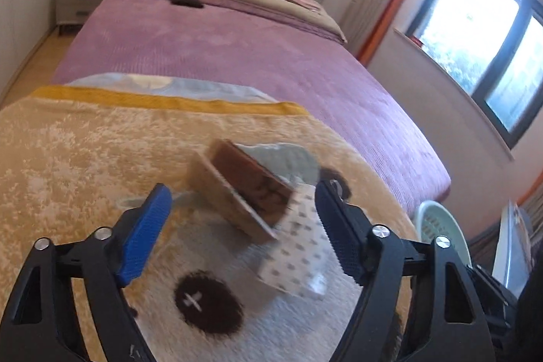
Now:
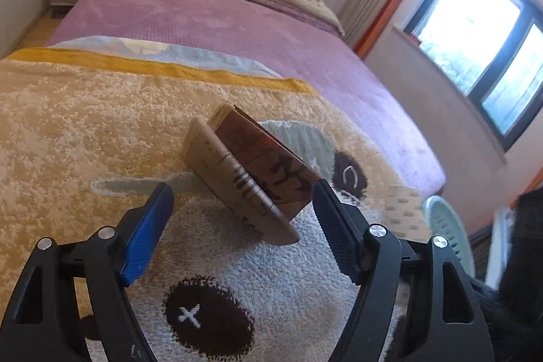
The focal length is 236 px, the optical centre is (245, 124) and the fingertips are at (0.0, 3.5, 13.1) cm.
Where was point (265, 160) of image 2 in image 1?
[251, 180]
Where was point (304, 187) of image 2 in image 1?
[282, 201]
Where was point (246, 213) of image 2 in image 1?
[238, 221]
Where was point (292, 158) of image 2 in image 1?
[272, 179]
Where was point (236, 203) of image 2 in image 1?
[230, 215]
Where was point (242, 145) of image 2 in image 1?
[232, 168]
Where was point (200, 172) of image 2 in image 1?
[201, 191]
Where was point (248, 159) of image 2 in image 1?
[237, 179]
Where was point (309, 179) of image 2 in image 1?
[287, 195]
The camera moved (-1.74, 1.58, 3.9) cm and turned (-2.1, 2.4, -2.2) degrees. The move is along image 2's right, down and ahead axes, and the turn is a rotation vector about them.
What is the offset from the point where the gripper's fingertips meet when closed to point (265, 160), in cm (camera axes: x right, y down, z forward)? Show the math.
Match in image 1: (251, 180)
Lens distortion: small
Corrected for the turn = (251, 180) rotated by (2.1, -2.4, 2.2) degrees = (239, 171)
Parallax in x = 239 - 265 = -26 px
Pixels from centre = 239 - 245 = -6 px
Depth = (focal length * move right - pixels from centre * move ahead) / parallax = (236 * (-1.74) - (-6) * 3.9) / (-26) = (-410.64 - (-23.4)) / (-26) = -387.24 / (-26) = 14.9 cm
Right of the camera = (x - centre x) * depth / focal length = (265 - 245) * 14.9 / 236 = 1.3 cm
Down from the camera = (y - centre y) * depth / focal length = (160 - 124) * 14.9 / 236 = 2.3 cm
From the fingertips = (right, down, depth) - fingertips = (1.3, 2.3, 14.9) - (0.0, 3.5, 13.1) = (1.3, -1.2, 1.8) cm
Would the fingertips close on that exact spot? no
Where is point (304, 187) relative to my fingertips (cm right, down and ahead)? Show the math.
Match in image 1: (282, 201)
Lens distortion: small
Corrected for the turn = (282, 201) rotated by (2.1, -2.4, 2.2) degrees = (269, 192)
Parallax in x = 269 - 304 = -35 px
Pixels from centre = 269 - 245 = 24 px
Depth = (focal length * move right - pixels from centre * move ahead) / parallax = (236 * (-1.74) - 24 * 3.9) / (-35) = (-410.64 - 93.6) / (-35) = -504.24 / (-35) = 14.4 cm
Right of the camera ~ 3.8 cm
Down from the camera ~ 4.0 cm
From the fingertips = (right, down, depth) - fingertips = (3.8, 4.0, 14.4) - (0.0, 3.5, 13.1) = (3.8, 0.5, 1.3) cm
Would the fingertips close on that exact spot? maybe
